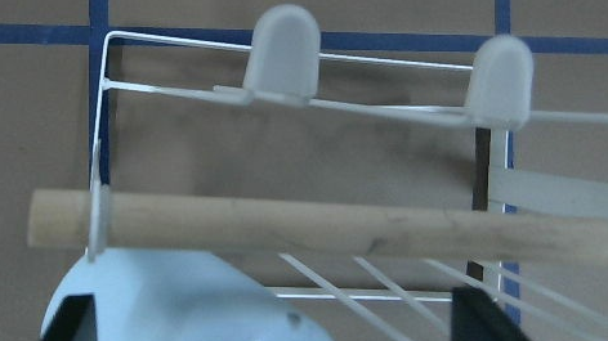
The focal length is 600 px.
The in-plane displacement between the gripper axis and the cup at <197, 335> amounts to 2 centimetres left and 2 centimetres down.
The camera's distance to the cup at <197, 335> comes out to 18 centimetres.
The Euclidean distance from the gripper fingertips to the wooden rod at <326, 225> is 3 centimetres.
